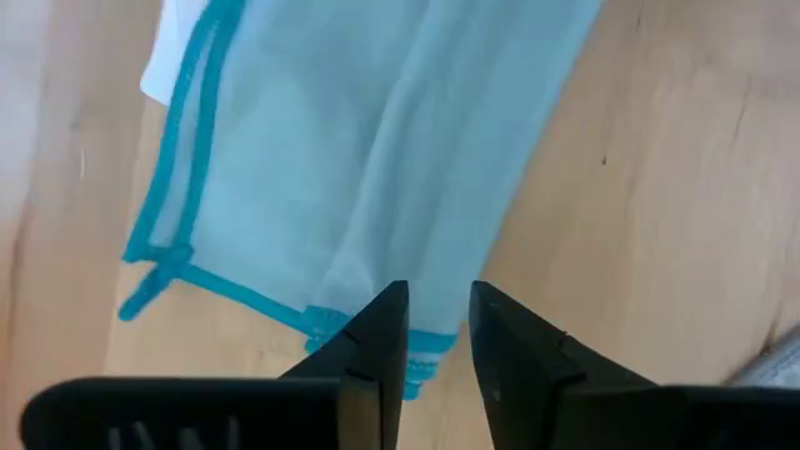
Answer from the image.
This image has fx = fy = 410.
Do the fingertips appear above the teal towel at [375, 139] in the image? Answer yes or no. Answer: No.
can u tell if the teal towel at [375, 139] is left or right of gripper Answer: Left.
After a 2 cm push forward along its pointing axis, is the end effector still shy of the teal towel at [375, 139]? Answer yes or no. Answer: Yes.
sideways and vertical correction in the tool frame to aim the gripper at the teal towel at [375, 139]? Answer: Left 2.1 cm; up 3.5 cm.
